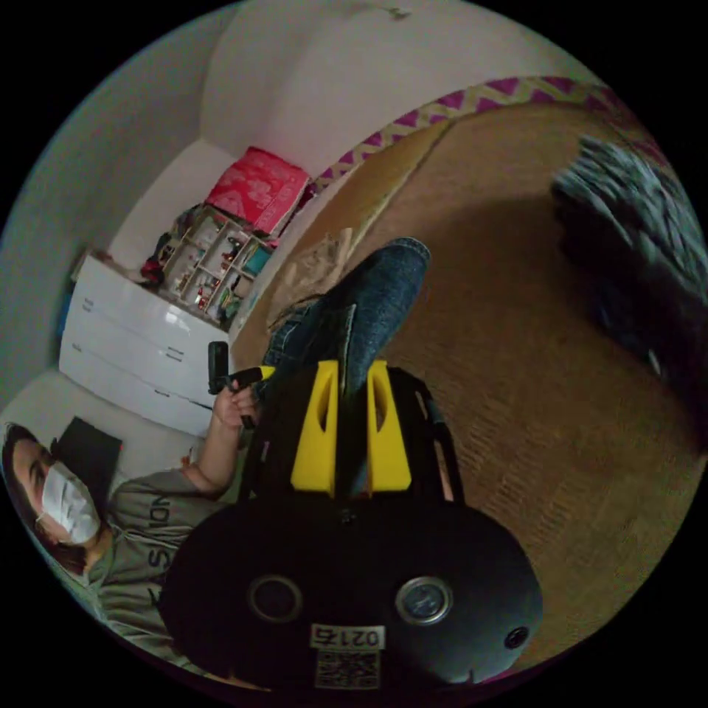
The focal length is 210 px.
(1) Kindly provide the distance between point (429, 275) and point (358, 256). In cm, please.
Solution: I'd say 33.0 centimeters.
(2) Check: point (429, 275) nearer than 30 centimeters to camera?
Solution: Nope
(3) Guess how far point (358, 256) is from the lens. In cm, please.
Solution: Its depth is about 65.8 centimeters.
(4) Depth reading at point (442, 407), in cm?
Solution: Roughly 30.0 centimeters.
